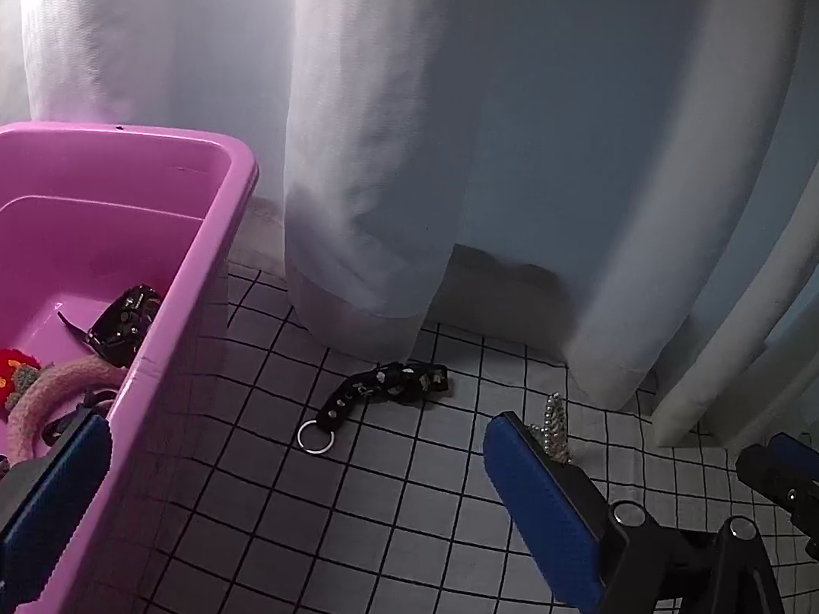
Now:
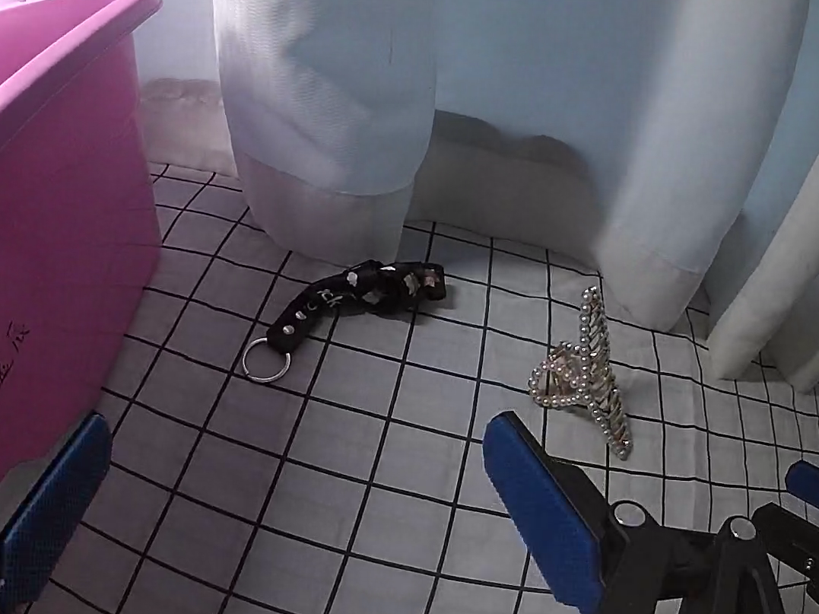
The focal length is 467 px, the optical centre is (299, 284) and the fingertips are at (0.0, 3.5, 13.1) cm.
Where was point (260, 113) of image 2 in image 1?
[319, 250]
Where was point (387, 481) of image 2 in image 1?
[405, 524]
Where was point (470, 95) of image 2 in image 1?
[478, 233]
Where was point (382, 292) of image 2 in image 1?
[402, 387]
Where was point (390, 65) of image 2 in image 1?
[426, 230]
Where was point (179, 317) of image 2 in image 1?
[245, 401]
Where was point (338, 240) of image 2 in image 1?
[368, 345]
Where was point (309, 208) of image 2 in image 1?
[348, 321]
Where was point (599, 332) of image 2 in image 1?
[559, 419]
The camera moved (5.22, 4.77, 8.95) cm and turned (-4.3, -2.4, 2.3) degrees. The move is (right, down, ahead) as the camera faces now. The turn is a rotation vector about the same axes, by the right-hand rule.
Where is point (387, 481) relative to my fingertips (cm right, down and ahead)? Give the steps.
In image 1: (405, 524)
Lens distortion: too large to triangulate
Estimated depth ≈ 22.6 cm
Right of the camera ≈ 4.6 cm
Down from the camera ≈ 10.3 cm
Offset = (right, down, depth) - fingertips = (4.6, 10.3, 22.6) - (0.0, 3.5, 13.1) = (4.6, 6.8, 9.5) cm
Between the fingers? no
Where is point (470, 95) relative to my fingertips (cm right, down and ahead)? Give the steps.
In image 1: (478, 233)
Lens distortion: too large to triangulate
Estimated depth ≈ 27.9 cm
Right of the camera ≈ 11.5 cm
Down from the camera ≈ -12.7 cm
Offset = (right, down, depth) - fingertips = (11.5, -12.7, 27.9) - (0.0, 3.5, 13.1) = (11.5, -16.2, 14.8) cm
Between the fingers? no
